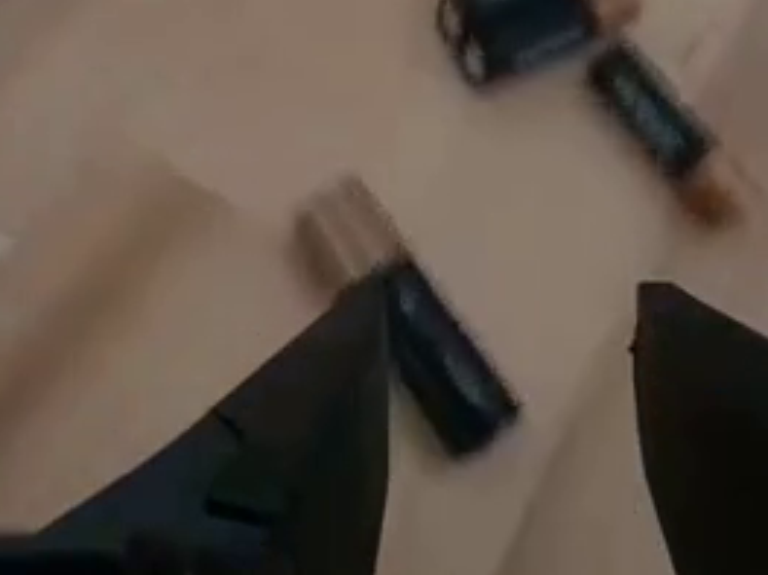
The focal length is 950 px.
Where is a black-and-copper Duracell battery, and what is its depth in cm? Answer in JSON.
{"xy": [351, 246], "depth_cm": 16.4}
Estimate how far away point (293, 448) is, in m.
0.068
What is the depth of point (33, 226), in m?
0.153
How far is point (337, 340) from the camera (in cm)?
9.0
